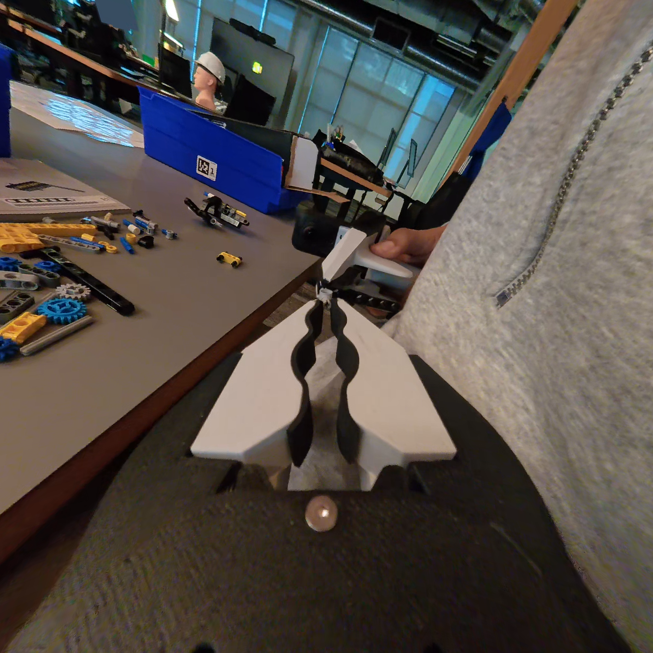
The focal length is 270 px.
Along the camera's viewing axis, point x=56, y=77 is 10.9 ft out.
The range from the camera to point x=345, y=264 is 0.6 ft.
Relative to the camera, point x=115, y=89 is deeper than point x=465, y=309 by 5.4 ft.
Along the camera's viewing axis, point x=79, y=84 is 6.2 ft out.
Point x=452, y=122 lies at roughly 16.4 ft from the camera.
Taking depth into account, point x=115, y=89 and point x=452, y=122 are 17.5 ft apart.
In this image, the depth of point x=145, y=394 is roughly 0.5 ft.
